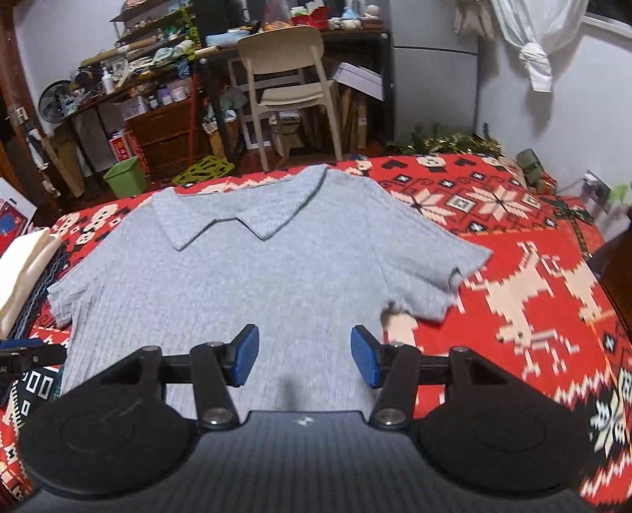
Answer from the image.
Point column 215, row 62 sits 1253 millimetres from the camera.
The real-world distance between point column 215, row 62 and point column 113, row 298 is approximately 1473 millimetres.
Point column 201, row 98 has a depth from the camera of 1461 millimetres.
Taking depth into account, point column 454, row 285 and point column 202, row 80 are 1563 millimetres apart.
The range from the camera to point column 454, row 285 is 242 millimetres.
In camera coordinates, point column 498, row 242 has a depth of 285 millimetres.
